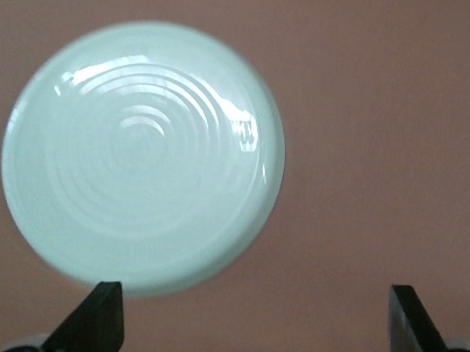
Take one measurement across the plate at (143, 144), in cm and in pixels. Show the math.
Real size: about 17.6 cm
Edges: (7, 128), (279, 185)
Size in the image = sqrt((279 - 7)^2 + (185 - 128)^2) = 278 px
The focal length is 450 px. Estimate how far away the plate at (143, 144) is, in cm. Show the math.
Depth = focal length * real size / size in the image = 450 * 17.6 / 278 = 28.5 cm
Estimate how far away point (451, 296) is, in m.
0.28
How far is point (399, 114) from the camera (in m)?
0.30
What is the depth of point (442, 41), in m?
0.32
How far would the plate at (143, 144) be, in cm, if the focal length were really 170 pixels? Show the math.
Depth = focal length * real size / size in the image = 170 * 17.6 / 278 = 10.8 cm
